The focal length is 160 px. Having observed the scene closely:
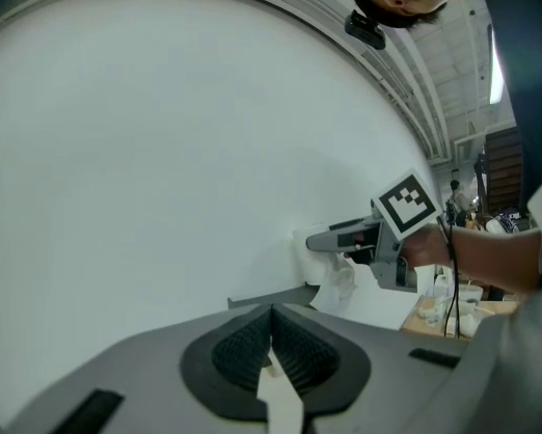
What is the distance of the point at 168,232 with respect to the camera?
207 millimetres

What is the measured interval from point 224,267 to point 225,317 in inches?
6.69

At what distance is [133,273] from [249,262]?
7.24 inches

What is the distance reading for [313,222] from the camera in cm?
34.9

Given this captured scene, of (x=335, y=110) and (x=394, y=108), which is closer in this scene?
(x=335, y=110)

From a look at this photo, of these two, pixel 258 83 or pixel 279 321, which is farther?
pixel 258 83

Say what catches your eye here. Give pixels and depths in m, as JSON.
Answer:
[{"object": "roll", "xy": [328, 277], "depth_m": 0.243}]

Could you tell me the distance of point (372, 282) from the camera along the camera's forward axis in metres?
0.453

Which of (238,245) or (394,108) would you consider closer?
(238,245)

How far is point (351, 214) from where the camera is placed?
0.434m

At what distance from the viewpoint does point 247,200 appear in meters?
0.279

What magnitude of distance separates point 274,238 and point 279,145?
207 mm

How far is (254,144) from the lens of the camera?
1.008 feet

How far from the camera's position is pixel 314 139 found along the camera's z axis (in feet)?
1.330

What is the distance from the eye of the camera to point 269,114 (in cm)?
34.3

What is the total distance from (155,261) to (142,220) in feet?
0.205

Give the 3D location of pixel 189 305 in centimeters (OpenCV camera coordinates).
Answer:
(-12.5, 13.5, 20.1)

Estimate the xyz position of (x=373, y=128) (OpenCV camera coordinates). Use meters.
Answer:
(0.537, -0.476, 0.692)
